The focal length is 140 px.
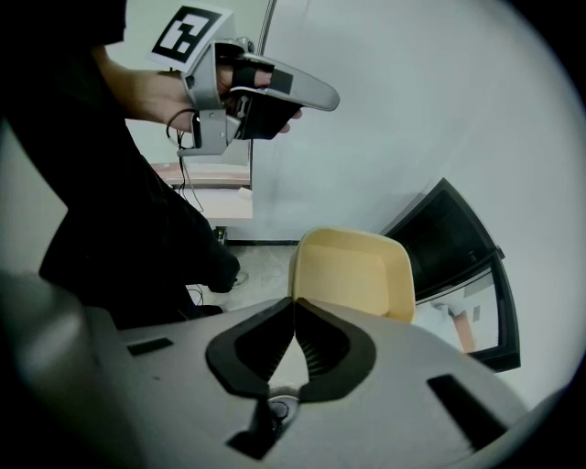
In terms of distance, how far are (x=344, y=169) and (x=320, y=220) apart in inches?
16.65

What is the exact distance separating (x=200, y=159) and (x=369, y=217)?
1269 mm

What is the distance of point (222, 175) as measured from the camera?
97.8 cm

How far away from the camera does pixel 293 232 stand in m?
1.11

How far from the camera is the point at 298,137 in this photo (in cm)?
54.1

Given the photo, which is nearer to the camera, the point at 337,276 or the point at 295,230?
the point at 337,276

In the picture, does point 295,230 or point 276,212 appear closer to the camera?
point 276,212

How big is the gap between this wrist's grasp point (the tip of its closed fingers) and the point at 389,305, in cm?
14.1

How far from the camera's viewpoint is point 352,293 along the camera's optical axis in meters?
0.15

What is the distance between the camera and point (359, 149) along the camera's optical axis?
23.79 inches

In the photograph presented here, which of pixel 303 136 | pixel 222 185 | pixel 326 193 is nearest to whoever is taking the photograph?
pixel 303 136

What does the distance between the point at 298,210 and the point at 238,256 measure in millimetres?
653

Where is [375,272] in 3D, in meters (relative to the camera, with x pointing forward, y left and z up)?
(0.155, -0.103, -0.050)

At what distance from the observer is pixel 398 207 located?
3.050 feet

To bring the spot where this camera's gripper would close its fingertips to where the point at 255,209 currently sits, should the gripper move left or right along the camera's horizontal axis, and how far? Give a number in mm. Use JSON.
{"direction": "left", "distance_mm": 240}

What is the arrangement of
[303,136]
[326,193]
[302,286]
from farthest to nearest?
1. [326,193]
2. [303,136]
3. [302,286]

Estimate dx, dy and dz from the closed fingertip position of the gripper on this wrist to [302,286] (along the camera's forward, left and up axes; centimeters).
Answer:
(3.4, -1.6, -0.4)

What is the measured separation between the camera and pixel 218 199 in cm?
91.0

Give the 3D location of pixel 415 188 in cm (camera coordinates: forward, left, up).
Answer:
(76.4, -85.4, 31.2)

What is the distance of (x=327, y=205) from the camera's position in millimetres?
913

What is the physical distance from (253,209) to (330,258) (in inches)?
30.83

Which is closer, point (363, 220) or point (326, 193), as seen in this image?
point (326, 193)

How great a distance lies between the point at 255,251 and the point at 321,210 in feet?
2.18

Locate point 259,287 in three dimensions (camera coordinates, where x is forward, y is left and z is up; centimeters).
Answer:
(102.6, 26.9, -42.9)

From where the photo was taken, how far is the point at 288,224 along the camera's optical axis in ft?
3.37

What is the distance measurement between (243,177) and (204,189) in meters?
0.32

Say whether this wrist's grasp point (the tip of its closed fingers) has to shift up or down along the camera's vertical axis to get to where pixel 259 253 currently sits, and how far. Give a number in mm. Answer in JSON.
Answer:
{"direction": "down", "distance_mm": 130}
